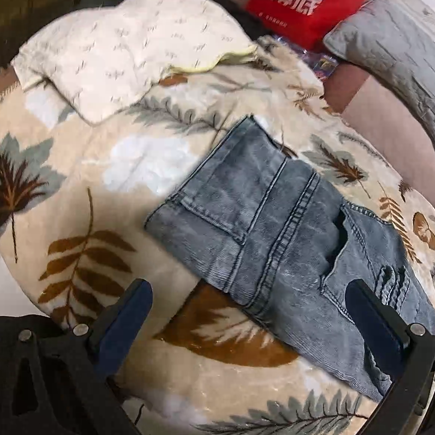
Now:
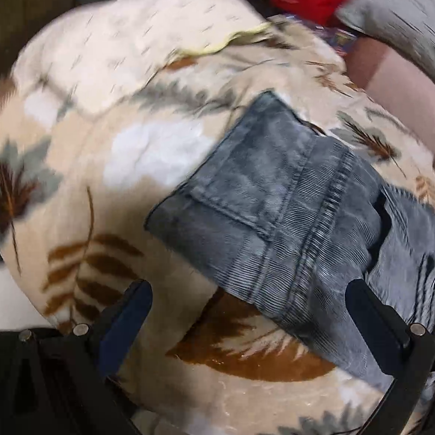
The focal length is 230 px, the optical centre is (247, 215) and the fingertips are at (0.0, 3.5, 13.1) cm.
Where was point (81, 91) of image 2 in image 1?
[83, 98]
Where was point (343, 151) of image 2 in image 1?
[309, 173]
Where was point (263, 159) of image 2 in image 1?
[240, 177]
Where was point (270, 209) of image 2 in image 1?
[244, 219]
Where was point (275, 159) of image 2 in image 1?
[250, 177]
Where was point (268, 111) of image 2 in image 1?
[248, 135]
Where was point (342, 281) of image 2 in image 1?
[301, 281]
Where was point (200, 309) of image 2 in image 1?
[183, 299]
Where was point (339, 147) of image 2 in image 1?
[306, 170]
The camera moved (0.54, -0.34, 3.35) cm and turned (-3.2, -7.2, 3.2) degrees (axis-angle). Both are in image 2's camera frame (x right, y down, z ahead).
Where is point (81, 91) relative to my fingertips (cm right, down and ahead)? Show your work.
Same point in image 1: (83, 98)
Lens distortion: large, but it has little effect on this depth
Without the rotation = (83, 98) rotated by (3.2, 7.2, -3.2) degrees = (113, 100)
Parallax in x = 113 - 81 = 32 px
Pixels from centre = 113 - 247 = -134 px
Depth = (focal length * move right - pixels from centre * move ahead) / parallax = (230 * 0.54 - (-134) * 3.35) / 32 = (124.2 - (-448.9)) / 32 = 573.1 / 32 = 17.9 cm
Right of the camera: about -18.8 cm
Down from the camera: about -14.0 cm
From the fingertips = (right, down, depth) - fingertips = (-18.8, -14.0, 17.9) - (0.0, 3.5, 13.1) = (-18.8, -17.5, 4.8) cm
Would the fingertips close on that exact spot? no
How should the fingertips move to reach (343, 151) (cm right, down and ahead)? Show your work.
Same point in image 1: (309, 173)
Lens distortion: too large to triangulate
Depth by eye: about 20.2 cm
Right of the camera: about 9.3 cm
Down from the camera: about -6.2 cm
From the fingertips = (right, down, depth) - fingertips = (9.3, -6.2, 20.2) - (0.0, 3.5, 13.1) = (9.3, -9.7, 7.1) cm
Would the fingertips close on that exact spot? no
